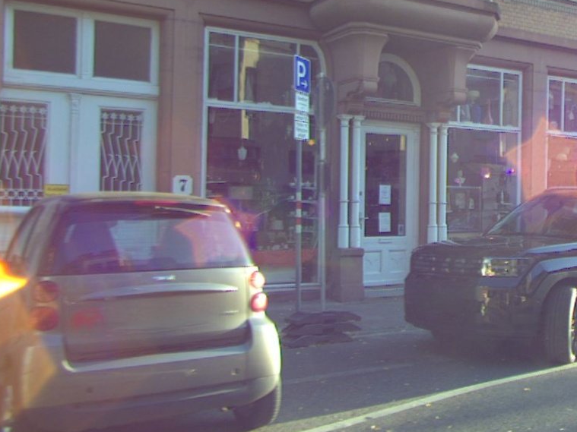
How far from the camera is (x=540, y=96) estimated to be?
44.2 feet

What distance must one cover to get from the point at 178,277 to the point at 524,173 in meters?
10.00

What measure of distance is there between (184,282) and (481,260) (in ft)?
10.6

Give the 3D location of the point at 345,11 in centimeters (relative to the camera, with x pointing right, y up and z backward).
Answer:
(83, 282, -1065)

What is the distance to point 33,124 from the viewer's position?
10323mm

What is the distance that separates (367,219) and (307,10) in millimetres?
4586

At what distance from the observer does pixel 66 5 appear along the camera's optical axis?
1038 cm

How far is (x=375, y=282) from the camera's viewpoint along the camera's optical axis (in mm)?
11816

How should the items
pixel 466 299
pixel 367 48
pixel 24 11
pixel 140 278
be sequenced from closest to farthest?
pixel 140 278 → pixel 466 299 → pixel 24 11 → pixel 367 48

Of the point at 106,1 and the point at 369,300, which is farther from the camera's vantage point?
the point at 369,300

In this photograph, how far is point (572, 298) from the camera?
22.8 ft

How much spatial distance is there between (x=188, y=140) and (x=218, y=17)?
1.76m

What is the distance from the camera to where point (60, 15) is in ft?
34.0

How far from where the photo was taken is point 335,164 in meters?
11.5

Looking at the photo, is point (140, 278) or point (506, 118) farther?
point (506, 118)

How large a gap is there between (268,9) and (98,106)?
9.06ft

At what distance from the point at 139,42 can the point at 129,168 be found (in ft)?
6.23

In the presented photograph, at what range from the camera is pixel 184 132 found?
10.8 m

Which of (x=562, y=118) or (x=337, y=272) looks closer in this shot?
(x=337, y=272)

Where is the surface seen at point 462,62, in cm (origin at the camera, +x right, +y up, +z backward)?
(307, 260, -1284)

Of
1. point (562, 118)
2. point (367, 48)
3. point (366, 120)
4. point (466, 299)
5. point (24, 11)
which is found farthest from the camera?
point (562, 118)

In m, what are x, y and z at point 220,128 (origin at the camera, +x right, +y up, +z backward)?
(-1.82, 2.40, -21.87)

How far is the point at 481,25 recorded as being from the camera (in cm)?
1129
